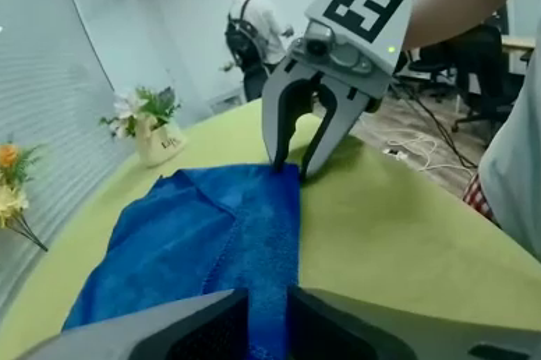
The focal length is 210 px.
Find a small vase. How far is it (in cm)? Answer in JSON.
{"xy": [163, 143], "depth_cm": 45.6}
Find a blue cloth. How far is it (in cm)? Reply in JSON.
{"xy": [222, 228], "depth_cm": 16.2}
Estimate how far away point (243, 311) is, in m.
0.093
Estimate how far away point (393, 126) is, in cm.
187.9
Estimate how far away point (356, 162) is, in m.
0.205
